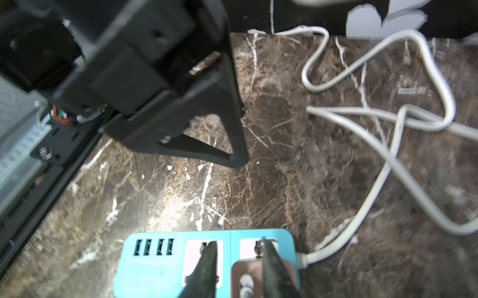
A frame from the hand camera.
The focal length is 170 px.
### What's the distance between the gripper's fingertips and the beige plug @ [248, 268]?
1.9 cm

